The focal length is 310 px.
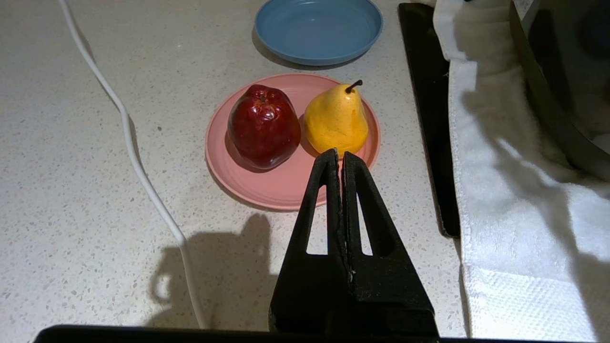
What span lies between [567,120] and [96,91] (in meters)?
0.52

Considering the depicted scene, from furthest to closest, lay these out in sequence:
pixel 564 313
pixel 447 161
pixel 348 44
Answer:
pixel 348 44
pixel 447 161
pixel 564 313

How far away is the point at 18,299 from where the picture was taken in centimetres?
25.0

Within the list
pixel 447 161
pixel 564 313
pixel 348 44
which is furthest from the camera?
pixel 348 44

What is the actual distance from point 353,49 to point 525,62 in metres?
0.21

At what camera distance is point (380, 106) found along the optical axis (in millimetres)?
378

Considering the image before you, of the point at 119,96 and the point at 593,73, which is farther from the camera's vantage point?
the point at 119,96

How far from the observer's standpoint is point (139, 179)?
309mm

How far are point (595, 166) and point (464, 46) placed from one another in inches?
8.98

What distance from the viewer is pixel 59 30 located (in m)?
0.45

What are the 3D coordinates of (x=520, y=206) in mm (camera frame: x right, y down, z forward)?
(210, 29, 298)

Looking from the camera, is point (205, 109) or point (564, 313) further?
point (205, 109)

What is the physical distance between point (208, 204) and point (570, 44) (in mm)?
367

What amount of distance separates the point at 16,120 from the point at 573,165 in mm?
624

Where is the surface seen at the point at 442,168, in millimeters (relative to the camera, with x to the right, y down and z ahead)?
(146, -9, 328)

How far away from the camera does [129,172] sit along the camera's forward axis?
1.034 ft

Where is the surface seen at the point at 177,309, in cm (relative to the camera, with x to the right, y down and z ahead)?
(-10.3, 10.7, 24.7)

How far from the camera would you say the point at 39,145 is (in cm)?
33.4

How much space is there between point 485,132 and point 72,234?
44.0cm

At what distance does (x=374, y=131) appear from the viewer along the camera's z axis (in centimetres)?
33.7

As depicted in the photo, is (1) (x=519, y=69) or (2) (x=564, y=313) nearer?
(2) (x=564, y=313)

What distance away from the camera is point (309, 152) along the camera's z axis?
32.1 centimetres

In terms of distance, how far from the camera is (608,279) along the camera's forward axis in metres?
0.26
